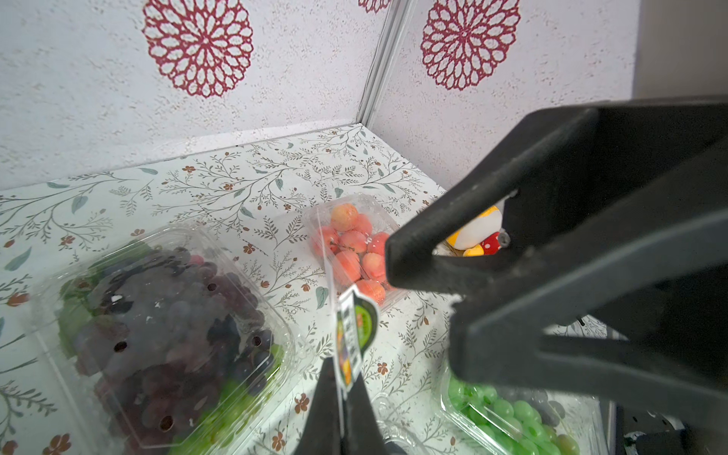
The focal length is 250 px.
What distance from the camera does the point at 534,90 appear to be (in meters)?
0.502

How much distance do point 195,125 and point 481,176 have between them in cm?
53.3

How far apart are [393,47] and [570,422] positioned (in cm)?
74.3

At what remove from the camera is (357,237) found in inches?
14.62

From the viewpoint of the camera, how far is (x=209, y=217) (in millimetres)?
384

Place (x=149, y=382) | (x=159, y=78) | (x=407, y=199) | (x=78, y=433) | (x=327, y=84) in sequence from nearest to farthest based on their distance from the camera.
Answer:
(x=149, y=382)
(x=78, y=433)
(x=159, y=78)
(x=407, y=199)
(x=327, y=84)

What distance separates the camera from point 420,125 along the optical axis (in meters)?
0.689

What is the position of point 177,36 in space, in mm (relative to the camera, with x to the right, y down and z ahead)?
(-253, -265, 382)

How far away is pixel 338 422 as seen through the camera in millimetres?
62

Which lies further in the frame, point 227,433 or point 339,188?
point 339,188

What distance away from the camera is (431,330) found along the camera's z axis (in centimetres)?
36.0

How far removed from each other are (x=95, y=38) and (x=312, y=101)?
39.6 cm

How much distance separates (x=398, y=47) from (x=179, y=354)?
0.742m

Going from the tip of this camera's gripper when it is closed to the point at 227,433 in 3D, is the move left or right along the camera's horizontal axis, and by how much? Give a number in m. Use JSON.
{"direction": "left", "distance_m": 0.092}

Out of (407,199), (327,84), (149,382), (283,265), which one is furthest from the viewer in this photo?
(327,84)

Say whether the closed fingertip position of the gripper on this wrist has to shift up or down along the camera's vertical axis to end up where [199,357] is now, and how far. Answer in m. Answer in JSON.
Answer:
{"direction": "down", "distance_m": 0.049}

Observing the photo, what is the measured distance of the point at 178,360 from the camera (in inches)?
7.75

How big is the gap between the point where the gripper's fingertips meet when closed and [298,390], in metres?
0.214

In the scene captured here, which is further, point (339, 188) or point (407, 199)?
point (407, 199)

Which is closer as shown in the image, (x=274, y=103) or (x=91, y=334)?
(x=91, y=334)

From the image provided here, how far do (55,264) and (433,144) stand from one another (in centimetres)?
72.8

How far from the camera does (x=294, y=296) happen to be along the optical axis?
1.110 feet

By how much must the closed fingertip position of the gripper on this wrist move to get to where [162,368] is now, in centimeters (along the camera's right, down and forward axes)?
(-13.9, 5.2, 9.7)

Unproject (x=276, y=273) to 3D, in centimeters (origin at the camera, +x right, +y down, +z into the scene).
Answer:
(-9.7, 6.3, 35.5)

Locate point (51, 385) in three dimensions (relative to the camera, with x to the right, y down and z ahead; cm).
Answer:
(-26.0, 13.3, 22.3)

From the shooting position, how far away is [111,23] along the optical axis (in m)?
0.326

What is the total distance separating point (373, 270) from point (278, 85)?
43.3 cm
